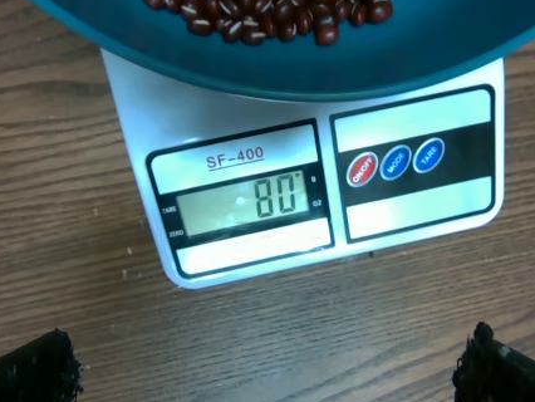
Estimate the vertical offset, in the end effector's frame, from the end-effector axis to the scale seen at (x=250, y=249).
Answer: The gripper should go 20 millimetres down.
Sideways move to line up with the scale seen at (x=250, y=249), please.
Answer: Best guess: 1 centimetre to the left.
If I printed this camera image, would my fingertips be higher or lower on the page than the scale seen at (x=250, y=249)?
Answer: The fingertips are lower in the camera image.
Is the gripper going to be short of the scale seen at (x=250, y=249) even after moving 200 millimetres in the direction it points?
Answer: No.
